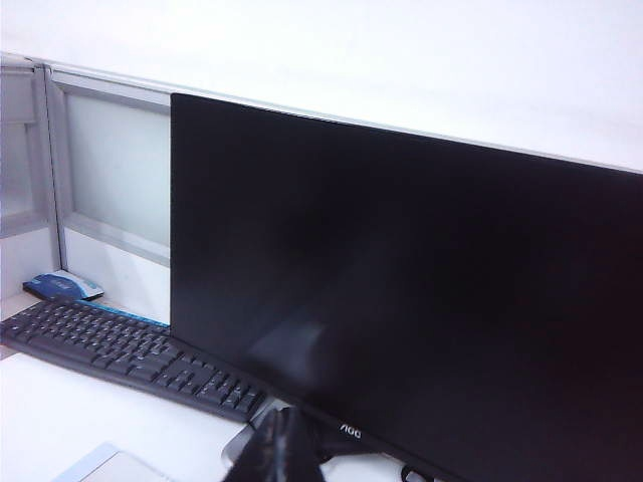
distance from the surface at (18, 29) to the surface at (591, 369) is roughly 1041 millimeters
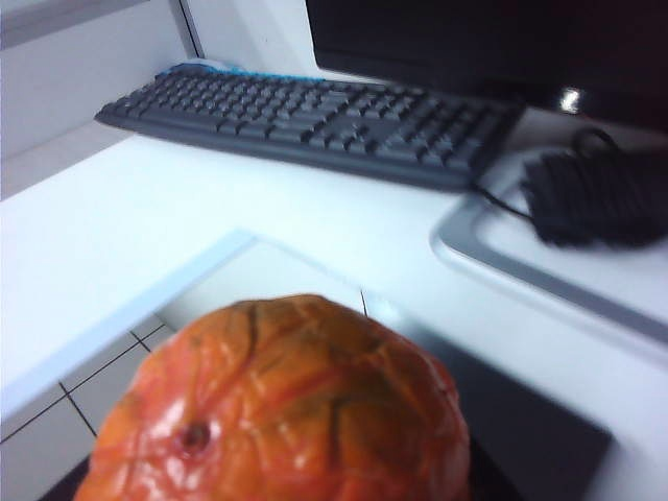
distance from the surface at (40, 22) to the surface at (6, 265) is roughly 422 millimeters
